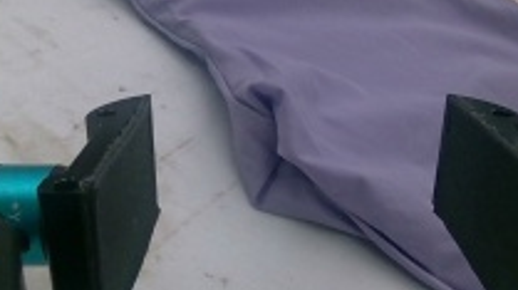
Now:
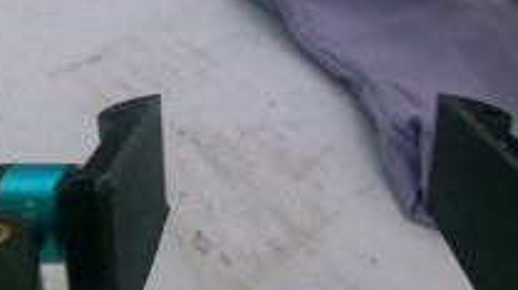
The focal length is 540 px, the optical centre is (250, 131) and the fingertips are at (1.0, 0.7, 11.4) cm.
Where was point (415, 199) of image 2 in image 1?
[263, 186]
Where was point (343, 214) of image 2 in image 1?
[199, 219]
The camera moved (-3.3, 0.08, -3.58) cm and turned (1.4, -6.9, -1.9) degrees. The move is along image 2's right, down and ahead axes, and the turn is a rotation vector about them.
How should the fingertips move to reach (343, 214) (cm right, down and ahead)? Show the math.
In image 1: (199, 219)
Lens distortion: small
With the camera's turn undone = (199, 219) rotated by (-1.4, 6.9, 1.9) degrees = (261, 232)
Disparity in x = 261 - 343 = -82 px
Pixels from centre = 261 - 250 = 11 px
Depth = (focal length · move right - pixels from centre · move ahead) / disparity = (540 · (-3.3) - 11 · (-3.58)) / (-82) = (-1782 - (-39.38)) / (-82) = -1742.62 / (-82) = 21.3 cm
Right of the camera = (x - centre x) · depth / focal length = (343 - 250) · 21.3 / 540 = 3.7 cm
Down from the camera = (y - centre y) · depth / focal length = (214 - 131) · 21.3 / 540 = 3.3 cm
From the fingertips = (right, down, depth) - fingertips = (3.7, 3.3, 21.3) - (1.0, 0.7, 11.4) = (2.7, 2.6, 9.9) cm
Between the fingers? no
